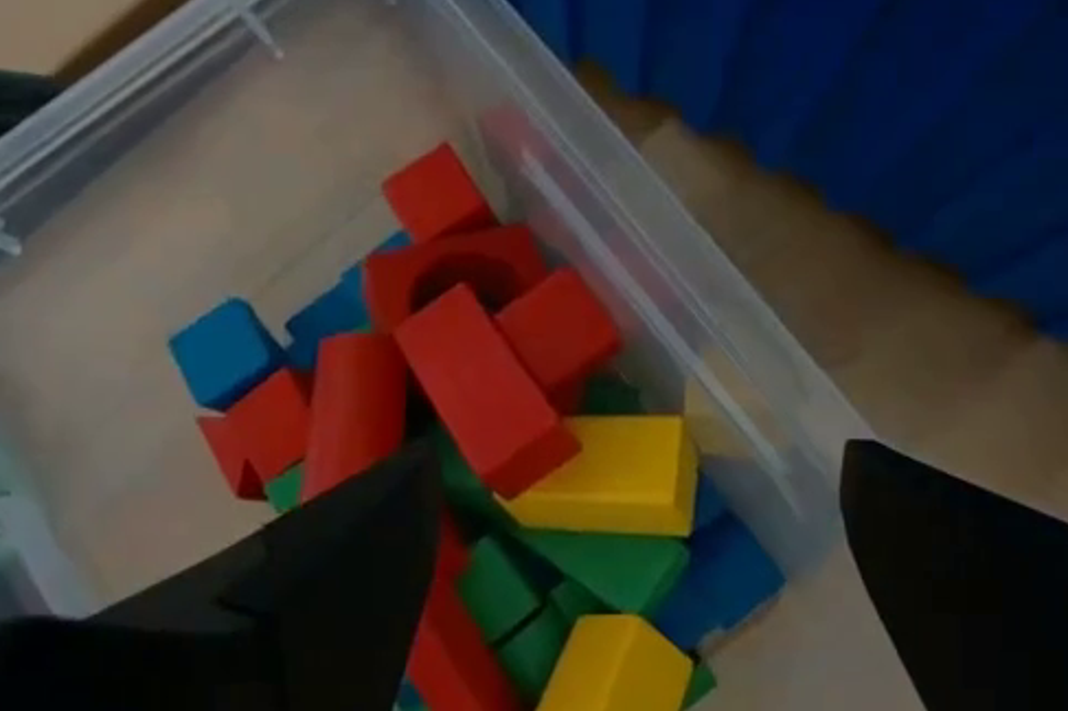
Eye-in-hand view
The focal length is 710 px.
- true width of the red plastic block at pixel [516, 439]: 3 cm.
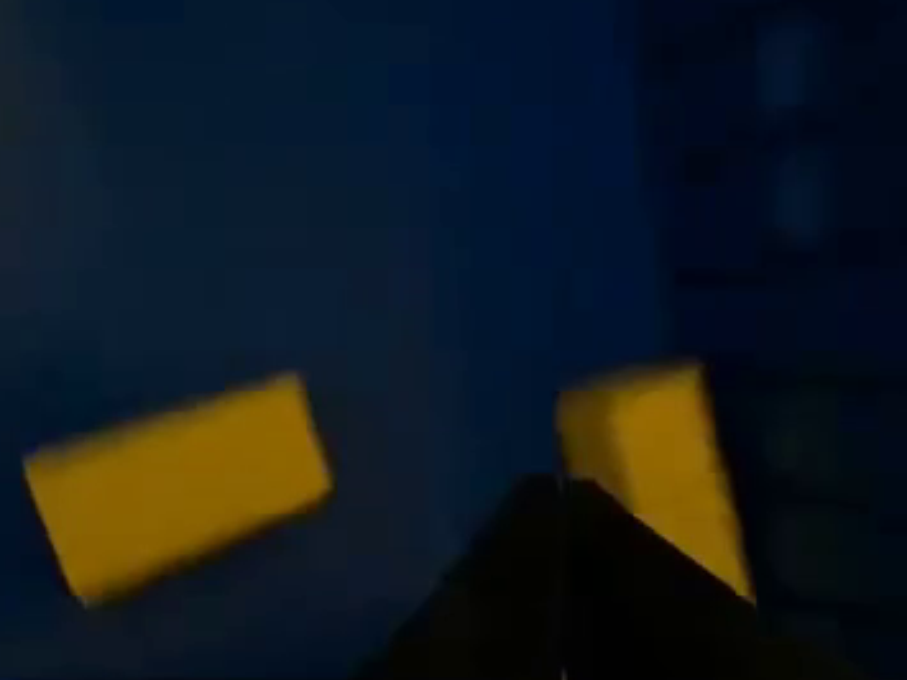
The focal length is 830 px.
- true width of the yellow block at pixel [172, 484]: 3 cm.
